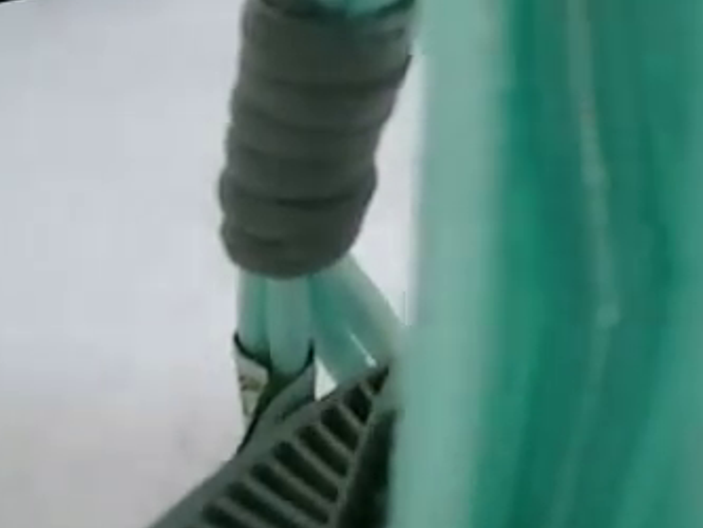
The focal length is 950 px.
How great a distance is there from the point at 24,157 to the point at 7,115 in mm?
32

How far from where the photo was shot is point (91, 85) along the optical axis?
40.8 centimetres

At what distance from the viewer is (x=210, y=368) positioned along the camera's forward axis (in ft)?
0.98

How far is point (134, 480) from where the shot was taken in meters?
0.28

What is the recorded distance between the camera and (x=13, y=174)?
1.234 feet

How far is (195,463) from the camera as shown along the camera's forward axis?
10.84 inches

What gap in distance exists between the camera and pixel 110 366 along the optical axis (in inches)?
11.96

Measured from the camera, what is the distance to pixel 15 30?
0.45 meters

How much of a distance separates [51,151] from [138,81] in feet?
0.16

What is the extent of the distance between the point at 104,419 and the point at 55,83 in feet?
0.59

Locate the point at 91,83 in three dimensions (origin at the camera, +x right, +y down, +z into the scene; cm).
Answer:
(-10.7, -7.5, 40.9)

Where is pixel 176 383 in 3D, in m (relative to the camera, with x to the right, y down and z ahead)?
(-0.051, 0.035, 0.296)

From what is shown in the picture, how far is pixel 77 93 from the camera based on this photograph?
1.332ft

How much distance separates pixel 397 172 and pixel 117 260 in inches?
3.98

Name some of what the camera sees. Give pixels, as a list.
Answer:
- grey band (305, 138)
- teal pouch (598, 172)
